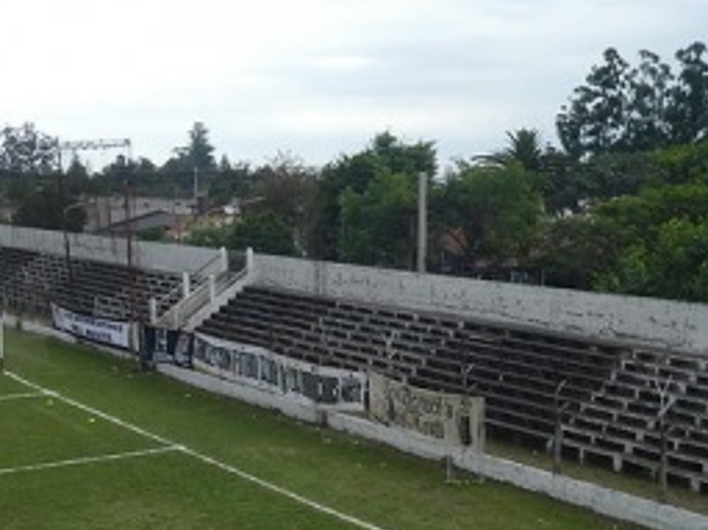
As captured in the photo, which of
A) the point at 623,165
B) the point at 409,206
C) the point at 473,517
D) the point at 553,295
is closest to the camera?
the point at 473,517

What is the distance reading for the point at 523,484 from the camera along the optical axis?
73.2 feet

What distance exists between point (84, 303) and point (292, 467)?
87.4 feet

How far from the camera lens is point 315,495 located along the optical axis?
72.0 feet

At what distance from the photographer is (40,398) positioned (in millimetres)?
32540

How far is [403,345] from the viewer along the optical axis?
3219 centimetres

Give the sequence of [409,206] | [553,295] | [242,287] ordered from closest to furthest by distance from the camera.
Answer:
[553,295]
[242,287]
[409,206]

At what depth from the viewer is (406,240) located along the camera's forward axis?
52.6 metres

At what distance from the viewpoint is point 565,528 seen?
64.5ft

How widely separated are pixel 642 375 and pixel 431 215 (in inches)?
1035

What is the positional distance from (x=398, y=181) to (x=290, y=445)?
2735 centimetres

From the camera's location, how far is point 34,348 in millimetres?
42312

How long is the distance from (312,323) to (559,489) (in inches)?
635

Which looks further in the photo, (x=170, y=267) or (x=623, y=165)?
(x=623, y=165)

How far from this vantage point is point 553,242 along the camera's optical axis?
46.9 m

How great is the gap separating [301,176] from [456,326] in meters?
39.0

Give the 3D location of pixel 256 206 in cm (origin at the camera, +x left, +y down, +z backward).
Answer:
(539, -319, -6806)

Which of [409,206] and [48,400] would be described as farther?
[409,206]

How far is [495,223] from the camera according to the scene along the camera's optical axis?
49.3m

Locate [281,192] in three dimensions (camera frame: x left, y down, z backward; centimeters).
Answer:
(396, -395, -6771)

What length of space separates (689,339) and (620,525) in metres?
7.26

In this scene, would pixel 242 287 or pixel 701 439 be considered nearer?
pixel 701 439

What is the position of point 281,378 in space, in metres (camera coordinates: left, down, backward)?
(1.90, 3.03, -31.40)
